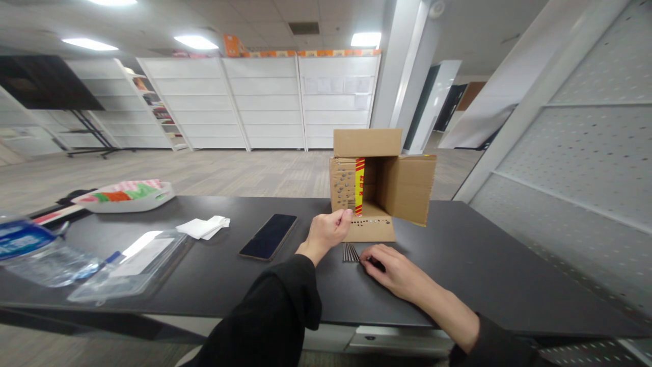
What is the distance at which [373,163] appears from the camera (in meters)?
0.522

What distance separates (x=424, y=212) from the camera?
1.121ft

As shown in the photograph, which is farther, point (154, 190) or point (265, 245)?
point (154, 190)

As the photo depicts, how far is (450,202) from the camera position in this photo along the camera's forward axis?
571 mm

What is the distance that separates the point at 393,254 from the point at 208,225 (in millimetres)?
456

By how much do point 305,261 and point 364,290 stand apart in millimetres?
134

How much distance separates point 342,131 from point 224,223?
0.447 meters

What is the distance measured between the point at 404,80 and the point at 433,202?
112.93 inches

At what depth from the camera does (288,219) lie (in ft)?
1.464

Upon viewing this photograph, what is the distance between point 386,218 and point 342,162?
0.221m

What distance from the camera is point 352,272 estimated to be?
322mm

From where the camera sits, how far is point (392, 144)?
350mm

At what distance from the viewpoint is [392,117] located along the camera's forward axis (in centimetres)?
271.0

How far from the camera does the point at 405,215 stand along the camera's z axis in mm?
372

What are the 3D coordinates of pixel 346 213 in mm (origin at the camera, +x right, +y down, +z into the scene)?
(41, 73, 319)

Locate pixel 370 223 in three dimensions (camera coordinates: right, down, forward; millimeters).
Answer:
(113, 126, 404)

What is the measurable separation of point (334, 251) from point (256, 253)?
0.560ft

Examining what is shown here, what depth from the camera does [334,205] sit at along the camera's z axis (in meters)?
0.407

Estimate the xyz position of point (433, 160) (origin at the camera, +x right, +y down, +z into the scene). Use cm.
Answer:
(20.9, -6.6, 31.0)
